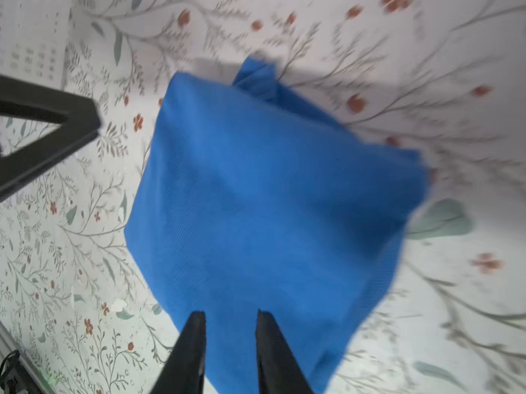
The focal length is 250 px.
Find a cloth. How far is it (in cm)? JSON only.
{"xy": [272, 207], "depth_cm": 15.0}
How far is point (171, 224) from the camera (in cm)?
18.4
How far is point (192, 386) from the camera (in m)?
0.070
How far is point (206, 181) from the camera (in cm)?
17.5
